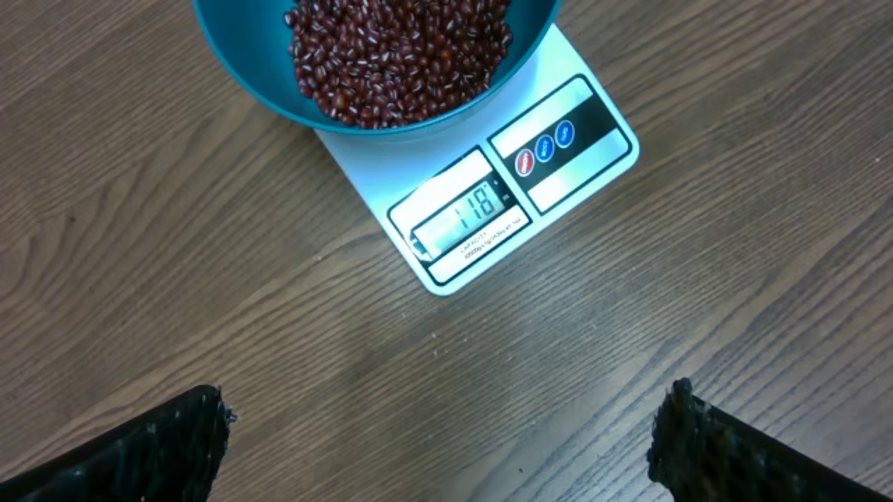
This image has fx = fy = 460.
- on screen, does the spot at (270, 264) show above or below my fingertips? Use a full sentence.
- In the 2D image, the spot at (270, 264) is above the fingertips.
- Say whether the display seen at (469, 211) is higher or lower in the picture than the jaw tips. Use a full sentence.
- The display seen at (469, 211) is higher in the picture.
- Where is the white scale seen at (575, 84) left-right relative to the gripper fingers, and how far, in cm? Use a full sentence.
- Measured left/right from the fingertips, the white scale seen at (575, 84) sits 7.4 cm right.
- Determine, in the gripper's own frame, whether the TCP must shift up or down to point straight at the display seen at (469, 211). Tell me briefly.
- Move down.
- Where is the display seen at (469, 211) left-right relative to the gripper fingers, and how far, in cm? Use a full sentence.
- Measured left/right from the fingertips, the display seen at (469, 211) sits 1.3 cm right.
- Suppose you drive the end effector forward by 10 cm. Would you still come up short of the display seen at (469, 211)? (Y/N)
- Y
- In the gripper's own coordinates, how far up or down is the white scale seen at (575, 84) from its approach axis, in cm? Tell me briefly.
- Move 4.4 cm up.
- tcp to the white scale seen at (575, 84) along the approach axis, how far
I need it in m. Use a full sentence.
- The forward distance from the fingertips along the gripper's axis to the white scale seen at (575, 84) is 0.209 m.
